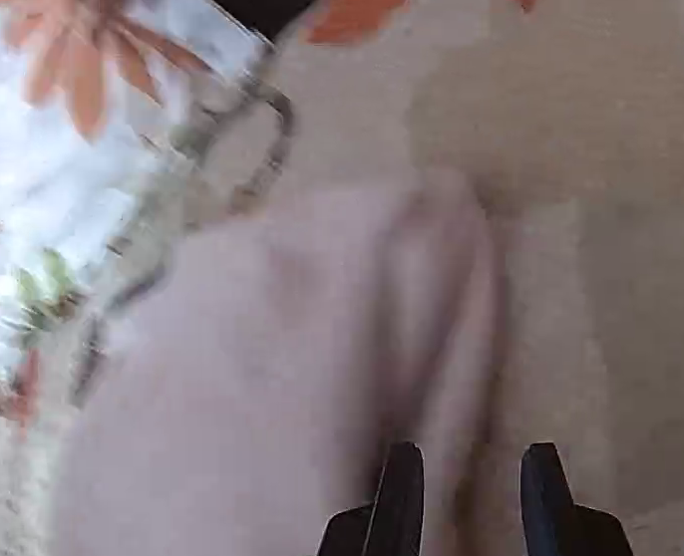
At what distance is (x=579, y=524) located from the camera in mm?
84

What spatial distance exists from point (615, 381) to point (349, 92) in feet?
0.630

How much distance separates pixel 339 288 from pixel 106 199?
1.035 feet

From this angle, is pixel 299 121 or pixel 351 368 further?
pixel 299 121

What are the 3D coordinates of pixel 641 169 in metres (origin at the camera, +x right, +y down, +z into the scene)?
(0.083, -0.031, 0.155)

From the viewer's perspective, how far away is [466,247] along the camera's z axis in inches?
6.95

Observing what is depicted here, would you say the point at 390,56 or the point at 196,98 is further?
the point at 196,98

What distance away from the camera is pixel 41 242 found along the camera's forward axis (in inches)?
17.98

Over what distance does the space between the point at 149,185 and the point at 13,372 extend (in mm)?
275

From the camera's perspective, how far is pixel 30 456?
464 millimetres

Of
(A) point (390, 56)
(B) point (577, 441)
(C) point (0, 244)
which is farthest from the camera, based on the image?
(C) point (0, 244)

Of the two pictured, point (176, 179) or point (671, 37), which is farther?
point (176, 179)

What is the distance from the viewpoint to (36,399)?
1.611ft

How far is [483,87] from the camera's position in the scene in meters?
0.215

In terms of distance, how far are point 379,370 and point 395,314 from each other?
1.7 cm

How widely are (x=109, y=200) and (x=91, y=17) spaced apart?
13.4cm

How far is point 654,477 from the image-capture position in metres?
0.122

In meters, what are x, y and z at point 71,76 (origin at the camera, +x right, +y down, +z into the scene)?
(-0.188, -0.134, 0.372)

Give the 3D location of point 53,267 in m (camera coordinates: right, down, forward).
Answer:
(-0.243, -0.010, 0.474)

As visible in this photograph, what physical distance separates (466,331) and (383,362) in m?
0.025

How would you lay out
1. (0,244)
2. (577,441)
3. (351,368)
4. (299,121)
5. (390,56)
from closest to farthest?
(577,441), (351,368), (390,56), (299,121), (0,244)

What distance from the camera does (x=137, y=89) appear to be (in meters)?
0.386

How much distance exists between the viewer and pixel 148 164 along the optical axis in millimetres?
418
